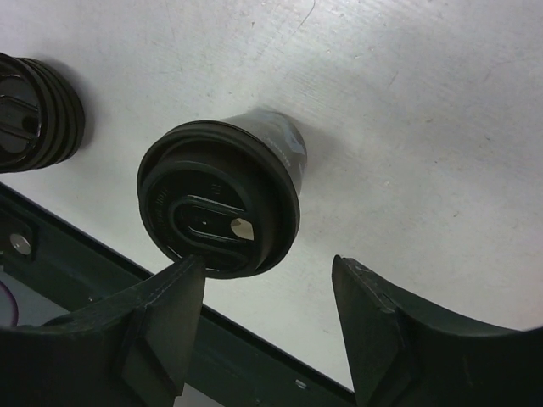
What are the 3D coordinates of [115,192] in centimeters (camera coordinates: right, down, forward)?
(-15.2, -0.9, 32.7)

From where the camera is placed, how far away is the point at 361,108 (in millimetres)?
226

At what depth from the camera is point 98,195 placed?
0.336 meters

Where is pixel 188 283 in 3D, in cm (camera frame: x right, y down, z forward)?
(-2.8, 2.8, 11.4)

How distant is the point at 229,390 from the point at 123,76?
0.384 m

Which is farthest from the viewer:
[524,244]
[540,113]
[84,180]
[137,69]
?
[84,180]

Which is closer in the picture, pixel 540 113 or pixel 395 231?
pixel 540 113

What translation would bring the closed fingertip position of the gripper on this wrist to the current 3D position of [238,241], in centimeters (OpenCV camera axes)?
(-1.3, 0.1, 1.9)

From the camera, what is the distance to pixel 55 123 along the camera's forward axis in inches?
10.16

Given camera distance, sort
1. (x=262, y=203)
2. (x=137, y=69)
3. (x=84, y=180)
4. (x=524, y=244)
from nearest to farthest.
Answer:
(x=262, y=203) < (x=524, y=244) < (x=137, y=69) < (x=84, y=180)

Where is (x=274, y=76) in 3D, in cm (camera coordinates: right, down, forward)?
(0.3, -8.8, 23.3)

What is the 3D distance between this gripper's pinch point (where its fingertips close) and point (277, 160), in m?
0.040

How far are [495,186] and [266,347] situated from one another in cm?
27.3

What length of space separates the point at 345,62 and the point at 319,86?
2.3cm

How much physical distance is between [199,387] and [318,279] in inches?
10.49

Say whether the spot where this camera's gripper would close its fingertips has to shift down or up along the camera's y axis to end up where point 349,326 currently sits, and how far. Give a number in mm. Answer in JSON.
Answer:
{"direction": "down", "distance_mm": 23}

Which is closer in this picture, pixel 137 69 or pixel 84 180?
pixel 137 69

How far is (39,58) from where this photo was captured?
283 millimetres

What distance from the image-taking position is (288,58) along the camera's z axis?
0.225 metres

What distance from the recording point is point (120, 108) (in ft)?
0.926

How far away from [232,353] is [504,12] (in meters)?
0.389

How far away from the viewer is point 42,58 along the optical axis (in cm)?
28.2

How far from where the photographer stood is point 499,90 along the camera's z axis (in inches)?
7.79

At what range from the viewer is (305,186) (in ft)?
0.866

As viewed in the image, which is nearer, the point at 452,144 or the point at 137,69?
the point at 452,144

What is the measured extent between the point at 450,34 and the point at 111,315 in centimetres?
22.2

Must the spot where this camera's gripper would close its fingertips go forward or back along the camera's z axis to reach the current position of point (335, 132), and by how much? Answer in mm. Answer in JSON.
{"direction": "forward", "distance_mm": 89}
